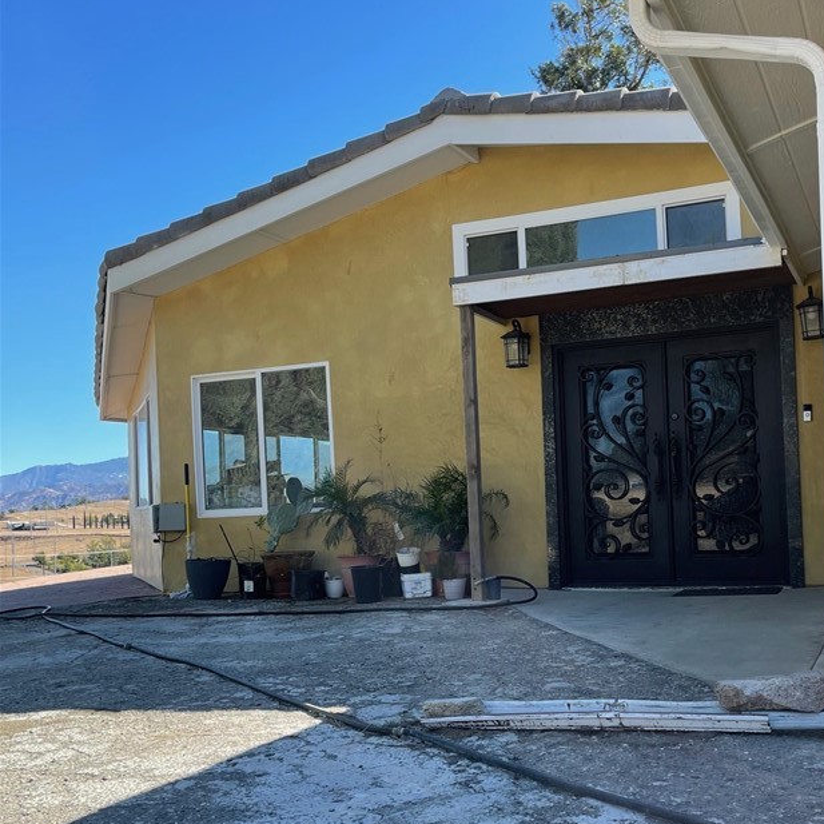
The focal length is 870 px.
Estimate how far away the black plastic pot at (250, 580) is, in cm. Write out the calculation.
Opposite edges: (252, 561), (252, 599)
True size: about 35.4 cm
Apparent size = 599 - 561 = 38 px
Depth = focal length * true size / apparent size = 870 * 35.4 / 38 = 810.5 cm
